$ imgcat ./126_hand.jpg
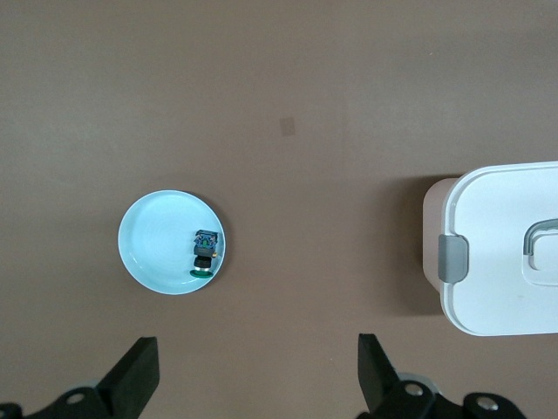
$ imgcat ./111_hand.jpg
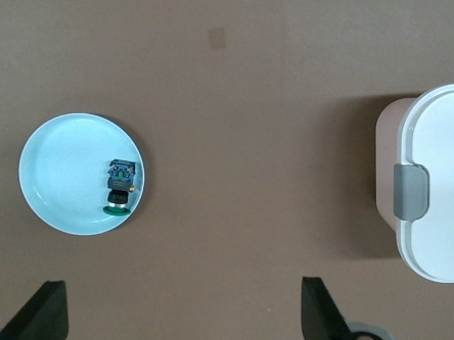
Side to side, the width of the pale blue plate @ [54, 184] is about 186 mm.
